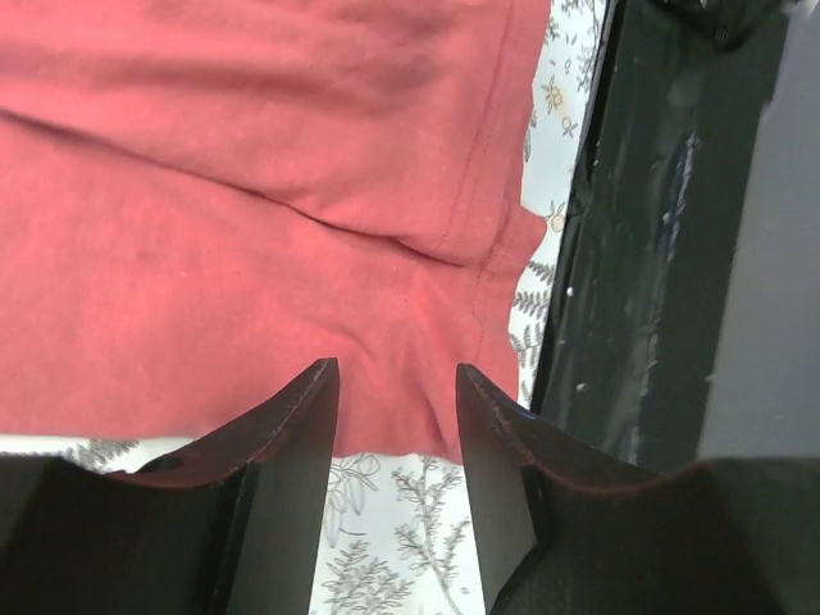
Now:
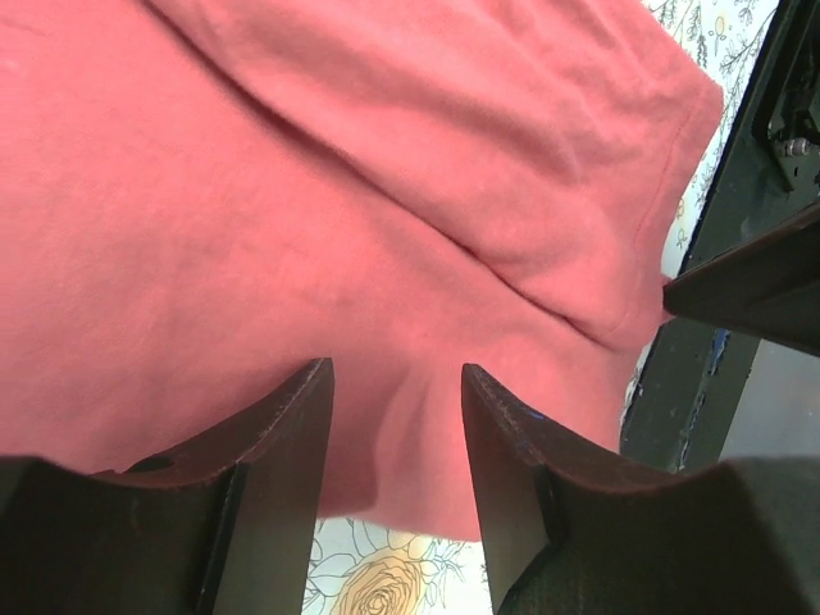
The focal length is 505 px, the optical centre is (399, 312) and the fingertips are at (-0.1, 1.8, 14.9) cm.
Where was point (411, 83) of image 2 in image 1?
[127, 64]
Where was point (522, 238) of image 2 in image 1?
[302, 171]
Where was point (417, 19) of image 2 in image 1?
[127, 11]
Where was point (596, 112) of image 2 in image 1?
[389, 41]
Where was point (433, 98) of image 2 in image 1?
[158, 71]
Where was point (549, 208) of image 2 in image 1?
[337, 140]
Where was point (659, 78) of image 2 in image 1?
out of view
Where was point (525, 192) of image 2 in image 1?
[305, 131]
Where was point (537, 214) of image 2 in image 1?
[321, 148]
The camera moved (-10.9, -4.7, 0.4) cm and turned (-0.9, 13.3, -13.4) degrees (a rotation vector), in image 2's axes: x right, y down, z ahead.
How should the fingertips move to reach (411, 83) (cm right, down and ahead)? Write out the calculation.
Same point in image 1: (127, 64)
Lens distortion: small
Corrected for the turn = (127, 64) rotated by (0.9, -13.3, 13.4) degrees = (32, -68)
Disparity in x = 32 - 411 = -379 px
Pixels from centre = 32 - 399 = -367 px
Depth = (focal length * move right - pixels from centre * move ahead) / disparity = (505 * (-10.9) - (-367) * 0.4) / (-379) = (-5504.5 - (-146.8)) / (-379) = -5357.7 / (-379) = 14.1 cm
Right of the camera = (x - centre x) * depth / focal length = (411 - 399) * 14.1 / 505 = 0.3 cm
Down from the camera = (y - centre y) * depth / focal length = (83 - 312) * 14.1 / 505 = -6.4 cm
From the fingertips = (right, down, depth) - fingertips = (0.3, -6.4, 14.1) - (-0.1, 1.8, 14.9) = (0.4, -8.2, -0.8) cm
Between the fingers? no
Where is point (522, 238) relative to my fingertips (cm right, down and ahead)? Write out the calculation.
Same point in image 1: (302, 171)
Lens distortion: small
Corrected for the turn = (302, 171) rotated by (0.9, -13.3, 13.4) degrees = (213, 118)
Disparity in x = 213 - 522 = -309 px
Pixels from centre = 213 - 399 = -186 px
Depth = (focal length * move right - pixels from centre * move ahead) / disparity = (505 * (-10.9) - (-186) * 0.4) / (-309) = (-5504.5 - (-74.4)) / (-309) = -5430.1 / (-309) = 17.6 cm
Right of the camera = (x - centre x) * depth / focal length = (522 - 399) * 17.6 / 505 = 4.3 cm
Down from the camera = (y - centre y) * depth / focal length = (238 - 312) * 17.6 / 505 = -2.6 cm
From the fingertips = (right, down, depth) - fingertips = (4.3, -2.6, 17.6) - (-0.1, 1.8, 14.9) = (4.4, -4.4, 2.7) cm
Between the fingers? no
